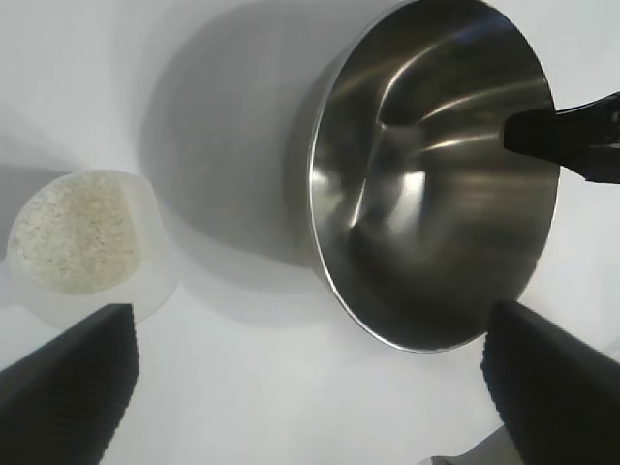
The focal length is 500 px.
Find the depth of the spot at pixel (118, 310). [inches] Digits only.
4.5
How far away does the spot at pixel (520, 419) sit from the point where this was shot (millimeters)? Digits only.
107
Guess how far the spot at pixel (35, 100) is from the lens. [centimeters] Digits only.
26.9
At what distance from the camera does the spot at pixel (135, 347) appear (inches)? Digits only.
4.8
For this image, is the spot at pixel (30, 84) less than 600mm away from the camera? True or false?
true
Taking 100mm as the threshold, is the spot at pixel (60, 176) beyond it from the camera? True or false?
true
